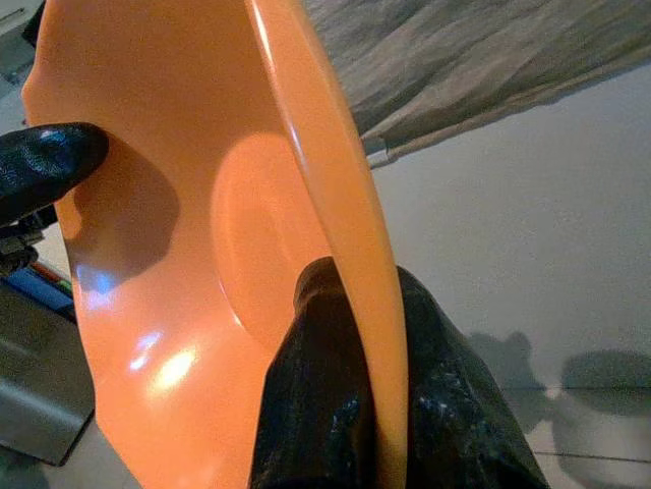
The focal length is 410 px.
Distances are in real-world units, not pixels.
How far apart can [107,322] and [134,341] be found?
16mm

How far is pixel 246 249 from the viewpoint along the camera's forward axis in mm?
161

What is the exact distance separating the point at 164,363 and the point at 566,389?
0.795 m

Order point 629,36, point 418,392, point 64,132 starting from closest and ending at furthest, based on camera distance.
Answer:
point 418,392 → point 64,132 → point 629,36

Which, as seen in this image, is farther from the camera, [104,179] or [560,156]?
[560,156]

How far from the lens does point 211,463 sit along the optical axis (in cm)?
17.3

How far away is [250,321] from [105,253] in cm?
8.0

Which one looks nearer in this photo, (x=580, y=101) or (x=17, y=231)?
(x=17, y=231)

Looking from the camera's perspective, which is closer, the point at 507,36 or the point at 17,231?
the point at 17,231

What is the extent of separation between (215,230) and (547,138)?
34.4 cm

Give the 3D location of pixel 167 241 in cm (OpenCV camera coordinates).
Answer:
(-6.9, 0.0, 18.6)

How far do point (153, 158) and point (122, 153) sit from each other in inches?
0.61

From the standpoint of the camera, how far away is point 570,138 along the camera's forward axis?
0.380m

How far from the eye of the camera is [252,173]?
14.3 centimetres

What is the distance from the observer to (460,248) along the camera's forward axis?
21.04 inches

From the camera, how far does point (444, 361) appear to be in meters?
0.061

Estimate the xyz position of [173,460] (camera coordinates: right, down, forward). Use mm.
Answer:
(-65, 95, 181)

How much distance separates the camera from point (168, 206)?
17.8cm

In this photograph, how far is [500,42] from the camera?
0.325 meters

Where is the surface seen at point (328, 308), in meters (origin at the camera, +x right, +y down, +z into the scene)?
(0.001, 0.011, 0.069)

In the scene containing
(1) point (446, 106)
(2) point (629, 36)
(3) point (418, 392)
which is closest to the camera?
(3) point (418, 392)

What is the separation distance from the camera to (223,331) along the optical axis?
18.7cm

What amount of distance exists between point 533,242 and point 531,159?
0.128m
